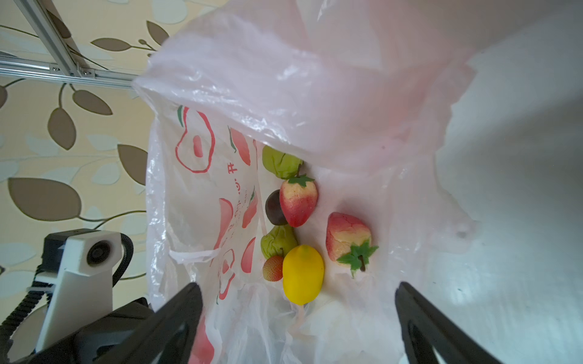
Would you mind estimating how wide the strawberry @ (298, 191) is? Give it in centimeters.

5.8 centimeters

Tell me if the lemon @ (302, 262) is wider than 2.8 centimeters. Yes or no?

yes

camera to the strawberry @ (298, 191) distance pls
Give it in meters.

0.296 meters

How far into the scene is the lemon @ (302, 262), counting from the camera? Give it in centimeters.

30.6 centimeters

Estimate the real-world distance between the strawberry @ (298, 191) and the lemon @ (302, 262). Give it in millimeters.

101 millimeters

